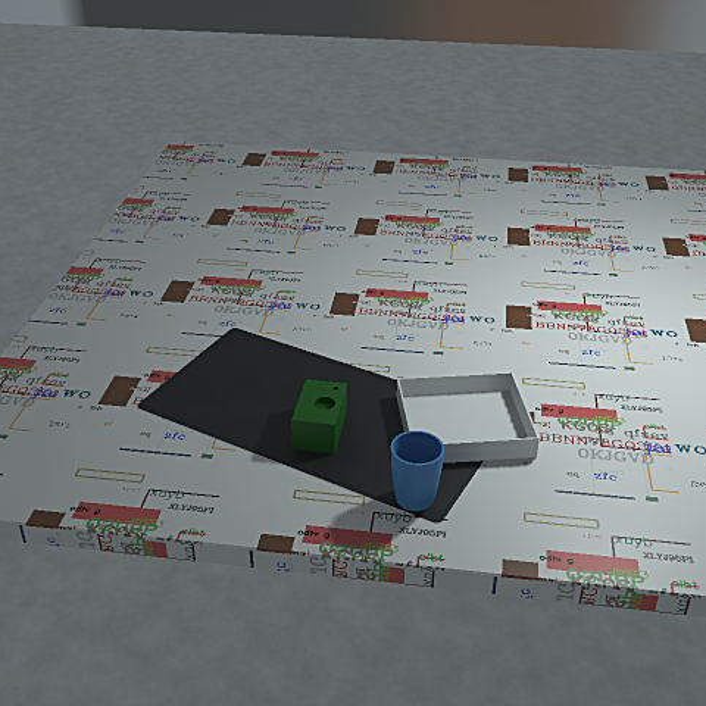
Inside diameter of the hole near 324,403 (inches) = 1
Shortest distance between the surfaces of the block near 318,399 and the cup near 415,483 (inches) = 3
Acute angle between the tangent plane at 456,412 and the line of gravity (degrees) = 90
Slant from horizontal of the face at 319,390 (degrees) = 2
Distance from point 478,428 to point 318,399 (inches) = 7
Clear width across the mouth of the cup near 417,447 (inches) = 2
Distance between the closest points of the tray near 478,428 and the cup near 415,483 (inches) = 1
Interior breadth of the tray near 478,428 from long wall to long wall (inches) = 5
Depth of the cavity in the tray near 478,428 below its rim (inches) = 1
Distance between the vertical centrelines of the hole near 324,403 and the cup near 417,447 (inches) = 6
